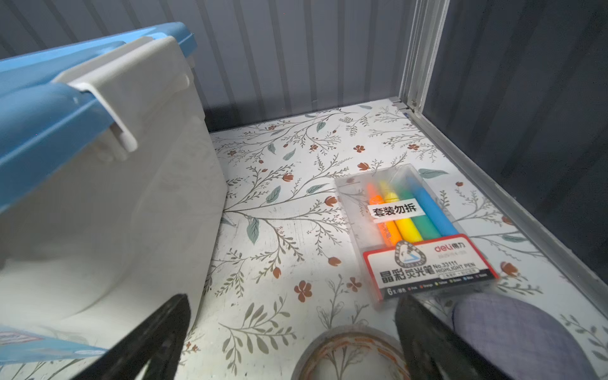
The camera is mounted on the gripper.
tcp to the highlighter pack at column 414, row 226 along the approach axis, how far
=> 10.0 cm
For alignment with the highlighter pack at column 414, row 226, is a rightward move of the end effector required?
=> yes
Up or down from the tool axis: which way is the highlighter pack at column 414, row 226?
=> down
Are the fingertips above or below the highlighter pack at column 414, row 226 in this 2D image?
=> below
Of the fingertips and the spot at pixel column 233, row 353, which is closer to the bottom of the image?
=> the spot at pixel column 233, row 353
